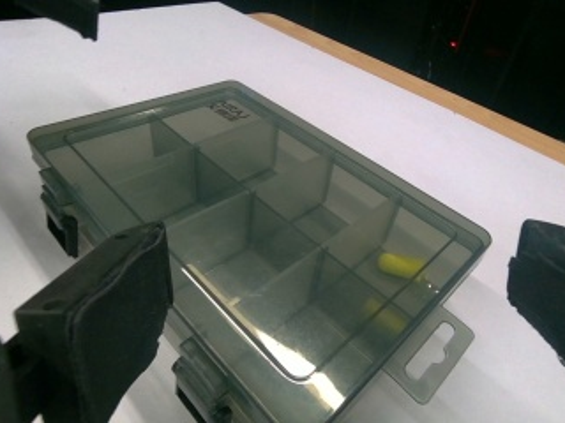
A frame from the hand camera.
Judging by depth only, is pixel 281,369 nearer to the viewer than pixel 315,200? Answer yes or no.
Yes
distance pixel 278,168 and pixel 62,400
I need it in inches.
8.7
Need the farther of pixel 122,314 and pixel 260,307 from the camera.
pixel 260,307
Please tell me the depth of pixel 458,238 as seen from the camera. I need it in inches.
6.8
Please tell me the depth of pixel 62,400 as seen from the camera. I need it in inches.
2.3
Distance, pixel 122,314 to pixel 281,369 in inches?
2.6
How far away from the viewer does pixel 278,168 sit in inches?
10.7
need distance pixel 458,238 to pixel 315,200
I need it in inches.
3.6
